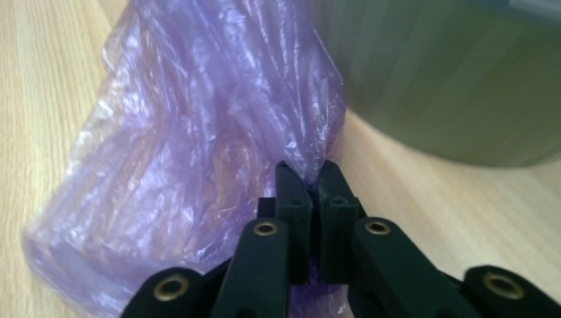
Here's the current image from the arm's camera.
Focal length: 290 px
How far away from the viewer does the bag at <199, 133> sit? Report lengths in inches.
It's 4.3 inches away.
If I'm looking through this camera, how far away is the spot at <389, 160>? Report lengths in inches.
Looks like 5.0 inches.
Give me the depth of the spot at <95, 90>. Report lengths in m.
Approximately 0.138 meters.
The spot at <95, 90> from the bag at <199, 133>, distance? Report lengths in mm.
roughly 69 millimeters
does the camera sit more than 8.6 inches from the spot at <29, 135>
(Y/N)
N
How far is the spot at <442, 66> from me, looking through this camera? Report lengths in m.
Around 0.092 meters.
